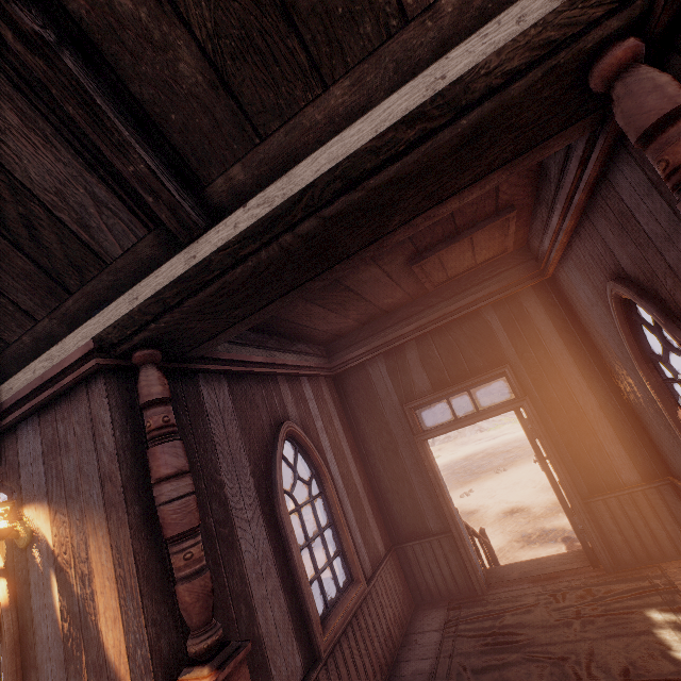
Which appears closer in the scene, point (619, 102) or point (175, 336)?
point (619, 102)

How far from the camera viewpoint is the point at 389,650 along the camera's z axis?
13.6ft

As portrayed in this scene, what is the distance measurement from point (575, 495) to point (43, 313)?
20.5 feet

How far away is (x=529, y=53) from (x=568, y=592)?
545 centimetres

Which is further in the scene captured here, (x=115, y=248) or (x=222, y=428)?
(x=222, y=428)

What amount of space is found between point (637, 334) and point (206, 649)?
13.9 feet

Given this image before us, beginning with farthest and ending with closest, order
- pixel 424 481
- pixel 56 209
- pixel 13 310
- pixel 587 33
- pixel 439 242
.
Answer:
pixel 424 481, pixel 439 242, pixel 13 310, pixel 56 209, pixel 587 33

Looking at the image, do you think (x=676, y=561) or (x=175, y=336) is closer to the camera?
(x=175, y=336)

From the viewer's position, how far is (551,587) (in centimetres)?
436

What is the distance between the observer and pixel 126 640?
2.21 metres

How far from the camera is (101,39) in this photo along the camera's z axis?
1.86m

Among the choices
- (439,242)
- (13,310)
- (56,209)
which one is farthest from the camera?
(439,242)

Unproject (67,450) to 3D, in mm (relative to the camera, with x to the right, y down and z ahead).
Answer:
(-2162, 872, 2697)

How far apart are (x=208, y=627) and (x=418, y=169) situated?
9.88 ft

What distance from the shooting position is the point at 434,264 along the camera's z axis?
4387 millimetres

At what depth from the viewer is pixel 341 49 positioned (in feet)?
6.02

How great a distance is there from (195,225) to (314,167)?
2.85 ft

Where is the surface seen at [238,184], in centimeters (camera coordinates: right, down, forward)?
(-67, -103, 225)

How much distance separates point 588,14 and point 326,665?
4942 mm

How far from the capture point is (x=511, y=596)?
4.50m

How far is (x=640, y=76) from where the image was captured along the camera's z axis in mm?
1444

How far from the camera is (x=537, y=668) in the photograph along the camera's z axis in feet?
10.7

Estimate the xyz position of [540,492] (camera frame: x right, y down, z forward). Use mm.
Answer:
(6294, 4784, 10742)
